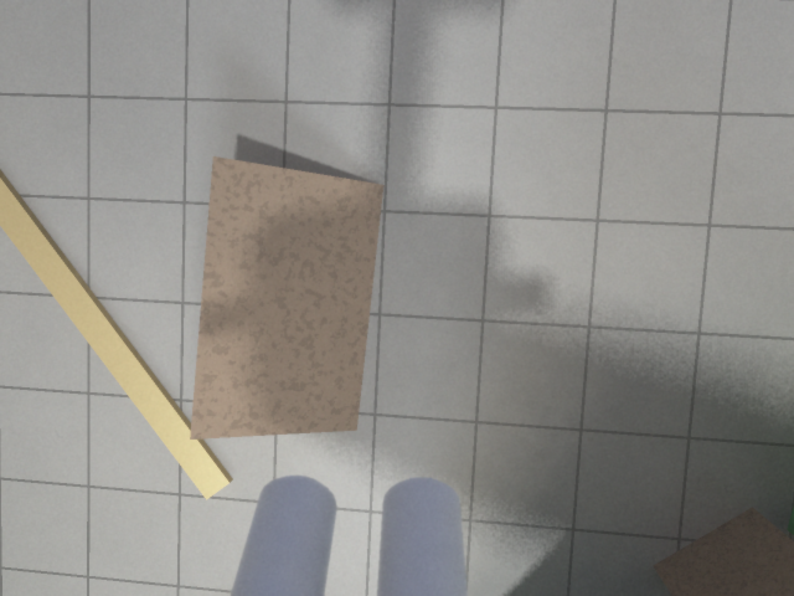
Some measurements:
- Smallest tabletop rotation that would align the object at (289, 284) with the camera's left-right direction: 84 deg
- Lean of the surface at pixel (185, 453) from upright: 90 deg
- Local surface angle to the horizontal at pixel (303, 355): 32 deg
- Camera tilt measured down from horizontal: 83 deg
